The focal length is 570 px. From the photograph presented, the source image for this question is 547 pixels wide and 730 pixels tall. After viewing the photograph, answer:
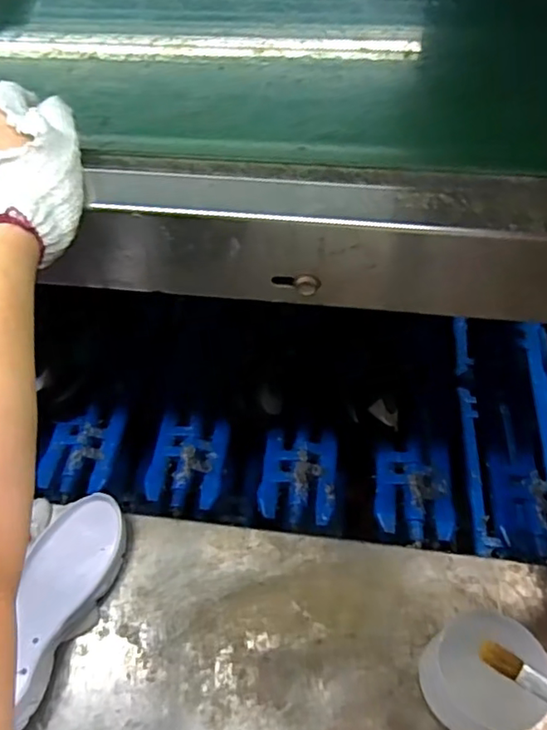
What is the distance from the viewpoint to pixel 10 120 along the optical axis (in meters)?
0.344

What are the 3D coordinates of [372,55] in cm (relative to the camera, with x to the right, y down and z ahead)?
(8.2, -26.0, 49.7)

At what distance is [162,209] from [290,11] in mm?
301

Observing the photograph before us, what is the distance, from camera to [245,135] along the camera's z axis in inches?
16.60

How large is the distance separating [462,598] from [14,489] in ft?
1.660

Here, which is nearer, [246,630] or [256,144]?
[256,144]

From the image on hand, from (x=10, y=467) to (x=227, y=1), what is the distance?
0.508m

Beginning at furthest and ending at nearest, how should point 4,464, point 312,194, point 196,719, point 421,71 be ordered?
1. point 196,719
2. point 421,71
3. point 312,194
4. point 4,464

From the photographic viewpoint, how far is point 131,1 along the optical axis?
0.563 m

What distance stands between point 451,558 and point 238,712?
0.885 ft

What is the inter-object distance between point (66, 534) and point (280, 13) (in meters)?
0.563

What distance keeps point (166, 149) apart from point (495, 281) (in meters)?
0.245

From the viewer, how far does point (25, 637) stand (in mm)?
533

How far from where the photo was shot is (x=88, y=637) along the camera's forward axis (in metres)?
0.570

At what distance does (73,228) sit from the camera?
1.185ft

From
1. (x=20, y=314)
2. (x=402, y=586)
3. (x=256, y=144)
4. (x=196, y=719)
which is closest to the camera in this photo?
(x=20, y=314)

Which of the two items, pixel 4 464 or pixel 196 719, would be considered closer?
pixel 4 464

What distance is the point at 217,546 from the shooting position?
0.624 metres

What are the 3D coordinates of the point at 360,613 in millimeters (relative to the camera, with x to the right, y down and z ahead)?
(88, 254, 581)

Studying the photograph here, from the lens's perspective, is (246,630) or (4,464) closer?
(4,464)

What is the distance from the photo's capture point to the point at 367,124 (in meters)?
0.425

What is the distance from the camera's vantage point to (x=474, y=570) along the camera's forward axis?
615mm

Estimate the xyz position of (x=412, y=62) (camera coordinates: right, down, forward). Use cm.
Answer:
(11.2, -24.5, 48.2)
